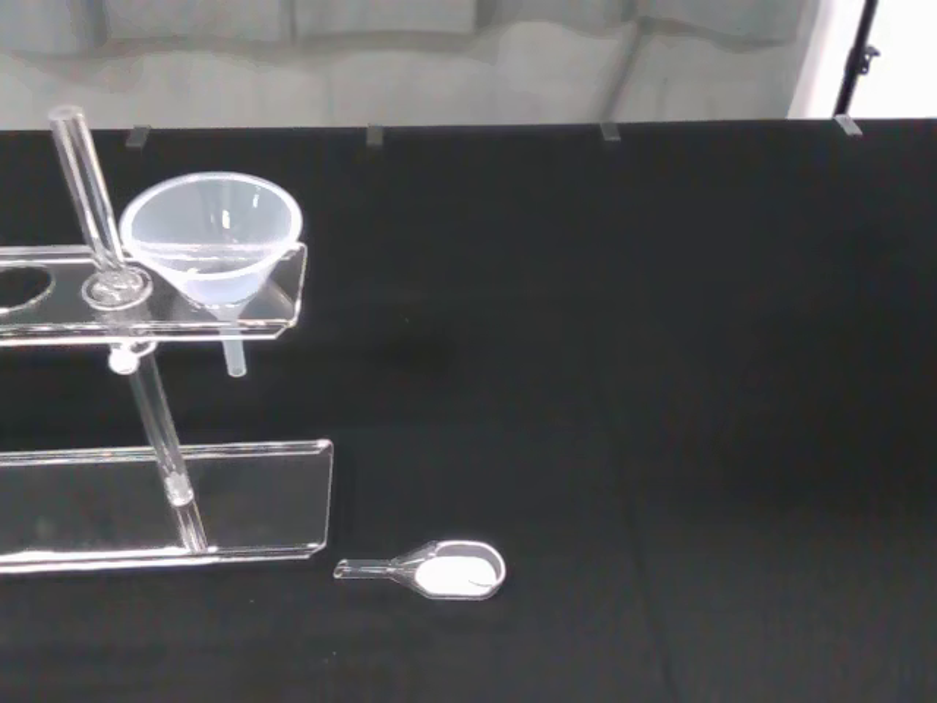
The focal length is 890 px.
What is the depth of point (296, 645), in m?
0.530
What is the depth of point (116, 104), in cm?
111.1
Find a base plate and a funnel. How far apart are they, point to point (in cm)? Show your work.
Base plate: pixel (79, 508), depth ≈ 60.4 cm
Funnel: pixel (213, 233), depth ≈ 48.5 cm
Gap in the image plane ≈ 20.9 cm
Depth gap = 60.4 - 48.5 = 11.9 cm
Distance = √(gap in the image plane² + depth gap²) = √(20.9² + 11.9²) = 24.1 cm
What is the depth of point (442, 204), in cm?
90.4
